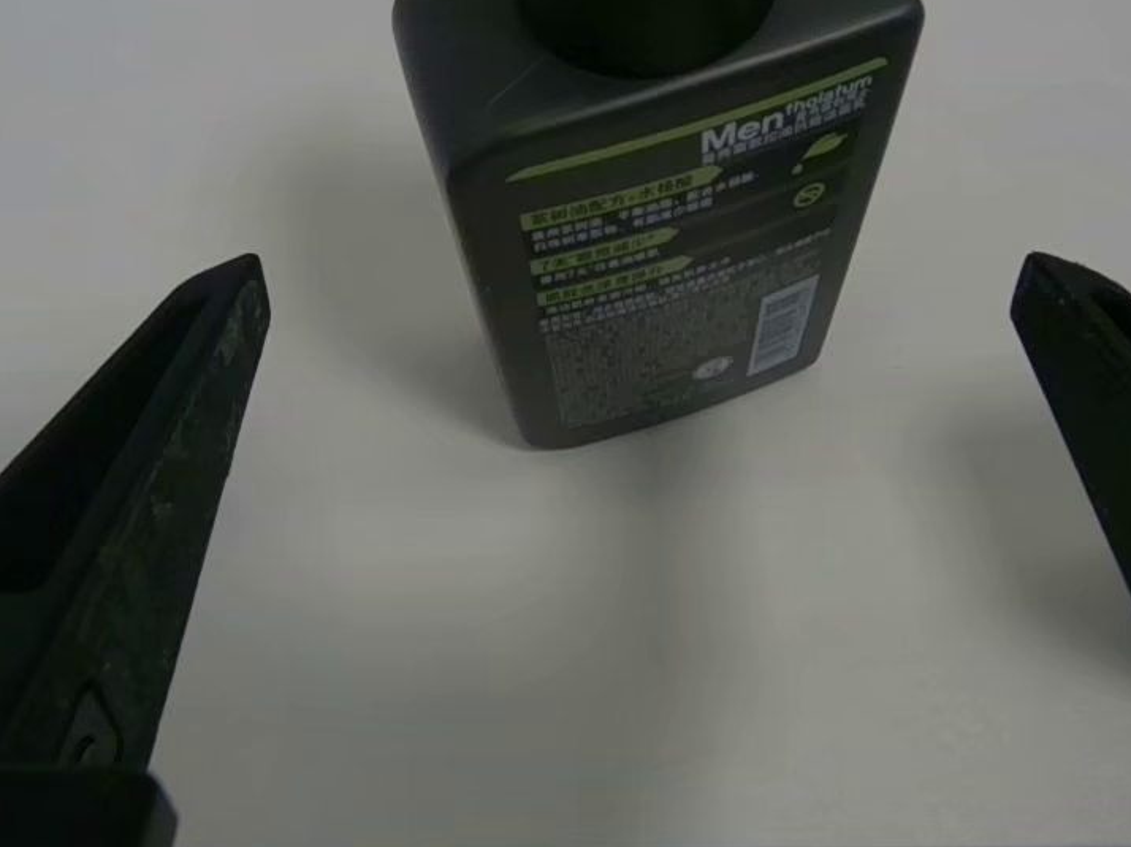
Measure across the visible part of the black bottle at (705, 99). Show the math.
True size ≈ 7.0 cm
Endpoints: (395, 7), (883, 152)
Size in the image = √((883 - 395)² + (152 - 7)²) = 509 px
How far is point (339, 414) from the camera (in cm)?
21.9
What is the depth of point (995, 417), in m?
0.206
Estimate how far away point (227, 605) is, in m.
0.201
